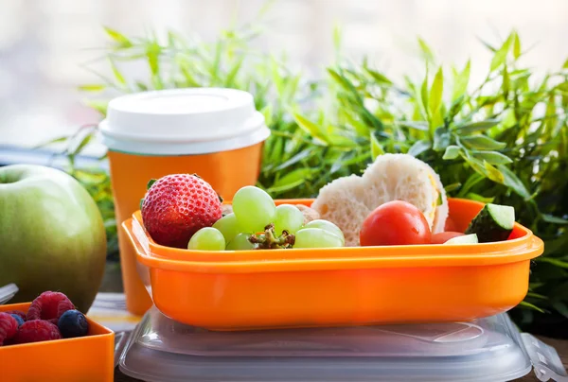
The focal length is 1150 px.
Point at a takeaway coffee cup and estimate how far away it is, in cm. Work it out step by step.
Position in the image: (177, 148)
Opposite edges: (118, 243), (230, 90)
Span in pixels = sqrt((230 - 118)^2 + (243 - 90)^2) = 190 px
True span: about 10.1 cm
Depth = focal length * true span / span in pixels = 1150 * 10.1 / 190 = 61.1 cm
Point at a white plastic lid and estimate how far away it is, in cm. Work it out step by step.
Position in the image: (183, 122)
Opposite edges: (99, 124), (262, 118)
Span in pixels = sqrt((262 - 99)^2 + (124 - 118)^2) = 163 px
True span: about 8.6 cm
Depth = focal length * true span / span in pixels = 1150 * 8.6 / 163 = 60.7 cm
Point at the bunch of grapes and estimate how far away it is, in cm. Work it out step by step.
Position in the image: (265, 226)
Opposite edges: (199, 230), (343, 234)
Span in pixels = sqrt((343 - 199)^2 + (234 - 230)^2) = 144 px
True span: about 6.6 cm
Depth = focal length * true span / span in pixels = 1150 * 6.6 / 144 = 52.7 cm
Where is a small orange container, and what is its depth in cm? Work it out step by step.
Position in the image: (339, 282)
Opposite edges: (149, 287), (526, 273)
Span in pixels = sqrt((526 - 149)^2 + (287 - 273)^2) = 377 px
True span: about 16.5 cm
Depth = focal length * true span / span in pixels = 1150 * 16.5 / 377 = 50.3 cm
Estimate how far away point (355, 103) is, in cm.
69.7
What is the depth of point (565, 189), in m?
0.681
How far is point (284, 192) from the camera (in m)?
0.714
